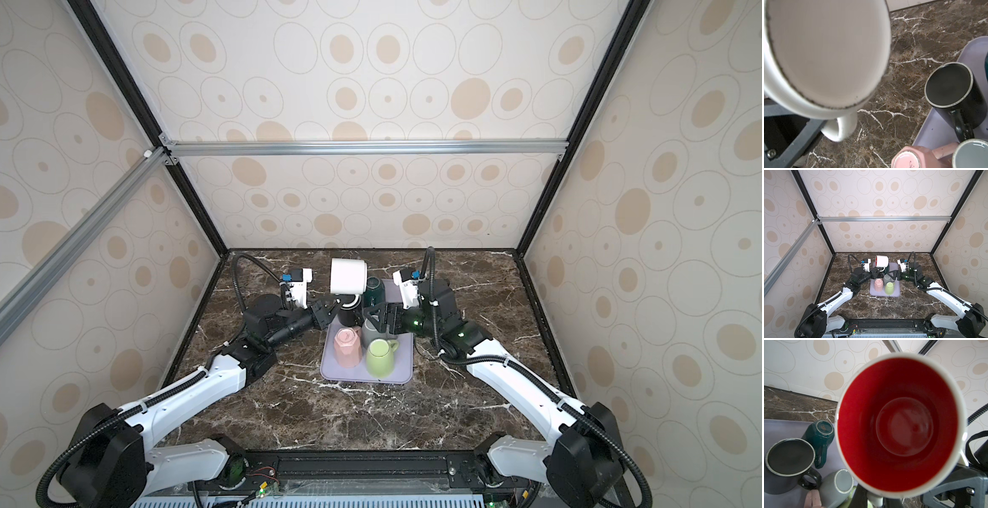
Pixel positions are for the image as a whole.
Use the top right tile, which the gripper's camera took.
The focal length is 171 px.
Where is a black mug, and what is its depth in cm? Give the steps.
Pixel: (951, 89)
Opposite edges: (936, 69), (980, 124)
Span in the image = √((980 - 936)² + (124 - 69)²) = 70 px
Actual span ≈ 11.9 cm
Distance from the camera = focal length × actual span / span in the image = 171 × 11.9 / 70 = 29.1 cm
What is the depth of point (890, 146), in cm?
42.3
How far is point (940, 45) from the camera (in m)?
0.456
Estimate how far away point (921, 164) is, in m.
0.231
